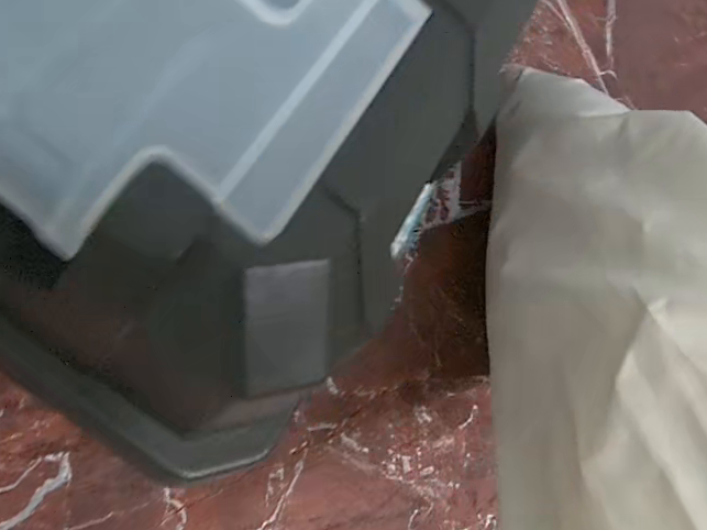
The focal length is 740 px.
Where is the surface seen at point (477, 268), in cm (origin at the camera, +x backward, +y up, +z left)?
(-41.3, -0.1, -7.2)

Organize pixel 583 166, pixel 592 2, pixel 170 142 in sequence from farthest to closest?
1. pixel 592 2
2. pixel 583 166
3. pixel 170 142

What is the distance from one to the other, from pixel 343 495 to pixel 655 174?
19.1 cm

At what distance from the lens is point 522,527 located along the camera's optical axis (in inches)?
10.13

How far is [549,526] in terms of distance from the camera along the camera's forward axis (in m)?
0.24

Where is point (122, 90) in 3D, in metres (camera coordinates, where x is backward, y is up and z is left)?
(-0.152, 0.033, 0.045)

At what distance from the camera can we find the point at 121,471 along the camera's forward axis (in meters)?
0.31

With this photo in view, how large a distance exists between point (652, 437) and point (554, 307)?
73 mm

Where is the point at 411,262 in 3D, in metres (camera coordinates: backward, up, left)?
(-0.395, 0.002, -0.033)

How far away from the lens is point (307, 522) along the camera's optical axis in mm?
337

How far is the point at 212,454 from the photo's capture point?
0.692ft

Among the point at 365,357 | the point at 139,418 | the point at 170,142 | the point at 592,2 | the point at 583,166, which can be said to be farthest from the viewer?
the point at 592,2

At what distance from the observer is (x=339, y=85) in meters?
0.18

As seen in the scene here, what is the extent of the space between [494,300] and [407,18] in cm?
18.1

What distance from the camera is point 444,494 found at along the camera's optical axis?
14.56 inches

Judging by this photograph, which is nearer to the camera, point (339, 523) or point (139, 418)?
point (139, 418)

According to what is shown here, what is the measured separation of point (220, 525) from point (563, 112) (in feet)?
0.78

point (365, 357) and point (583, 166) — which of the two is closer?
point (583, 166)

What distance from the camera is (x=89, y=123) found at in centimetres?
14.8

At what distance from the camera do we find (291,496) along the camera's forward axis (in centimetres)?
33.7

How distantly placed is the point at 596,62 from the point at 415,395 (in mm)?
277

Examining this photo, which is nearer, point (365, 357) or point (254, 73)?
point (254, 73)

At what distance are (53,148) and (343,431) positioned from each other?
0.770 feet
